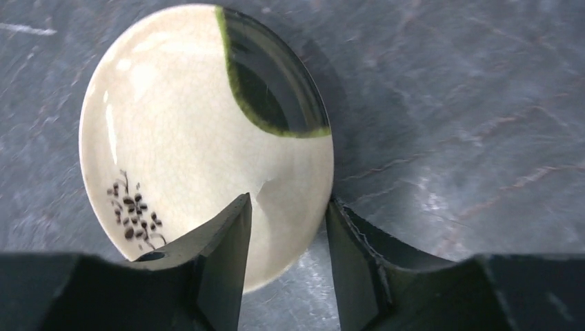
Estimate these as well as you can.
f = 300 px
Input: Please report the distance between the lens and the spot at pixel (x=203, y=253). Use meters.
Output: 0.076
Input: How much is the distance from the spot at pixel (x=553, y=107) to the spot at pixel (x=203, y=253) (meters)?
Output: 0.145
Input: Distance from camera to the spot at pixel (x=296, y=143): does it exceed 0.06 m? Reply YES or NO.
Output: YES
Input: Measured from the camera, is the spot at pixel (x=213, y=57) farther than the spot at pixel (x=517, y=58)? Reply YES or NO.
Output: YES
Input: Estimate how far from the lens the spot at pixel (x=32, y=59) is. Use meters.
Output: 0.203
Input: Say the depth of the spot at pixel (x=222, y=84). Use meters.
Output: 0.155
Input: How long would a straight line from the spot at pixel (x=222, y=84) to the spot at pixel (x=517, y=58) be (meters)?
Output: 0.133
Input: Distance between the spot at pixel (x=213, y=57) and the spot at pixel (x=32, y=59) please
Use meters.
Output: 0.147
